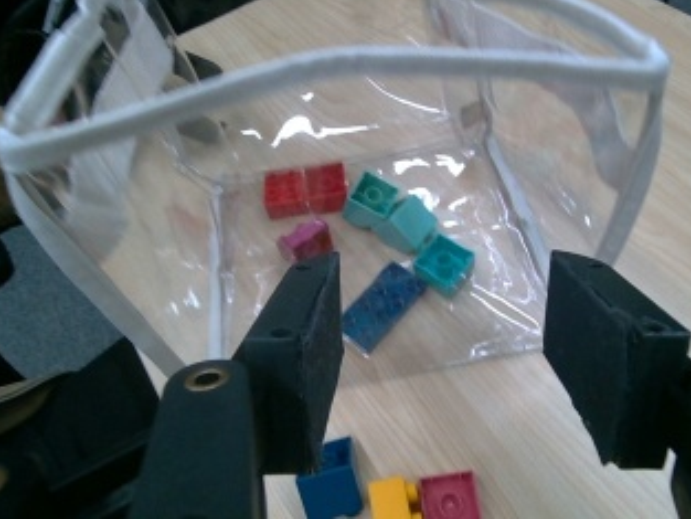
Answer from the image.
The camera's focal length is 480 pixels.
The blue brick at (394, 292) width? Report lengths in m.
0.029 m

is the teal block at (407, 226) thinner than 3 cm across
No

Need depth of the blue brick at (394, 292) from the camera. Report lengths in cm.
33.4 cm

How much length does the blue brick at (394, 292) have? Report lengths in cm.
6.2 cm

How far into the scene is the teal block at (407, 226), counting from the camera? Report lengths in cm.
34.7 cm

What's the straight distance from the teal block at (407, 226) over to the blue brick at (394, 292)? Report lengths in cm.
4.9 cm

